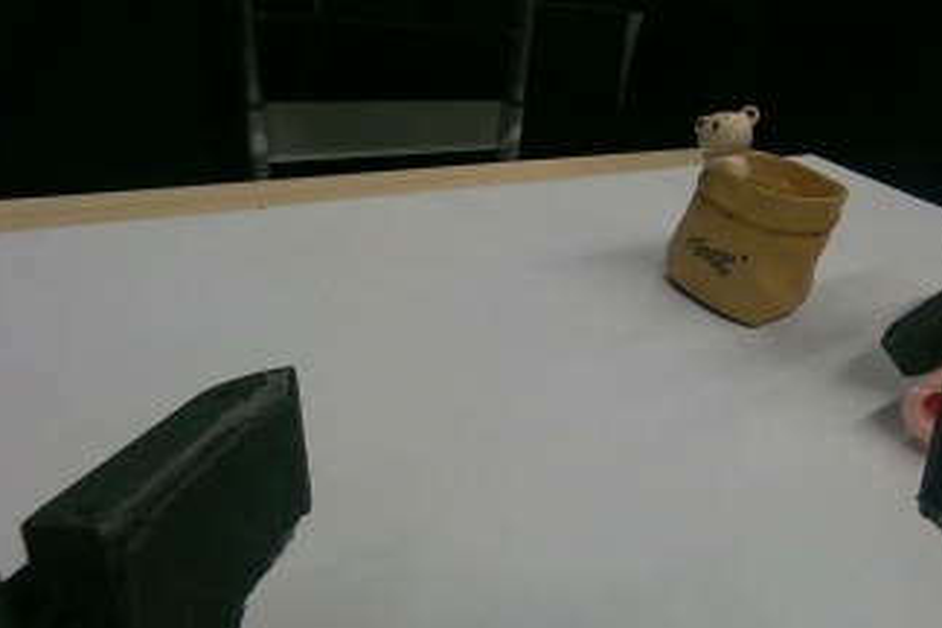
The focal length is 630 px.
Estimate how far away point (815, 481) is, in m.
0.257
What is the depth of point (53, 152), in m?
1.109
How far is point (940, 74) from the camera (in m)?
1.149
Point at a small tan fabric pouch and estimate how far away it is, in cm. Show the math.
Pixel: (757, 225)
Opposite edges: (689, 206), (816, 264)
Apparent size = √((816 - 689)² + (264 - 206)²) = 140 px
Physical size ≈ 7.6 cm
Depth = focal length · physical size / apparent size = 630 · 7.6 / 140 = 34.2 cm
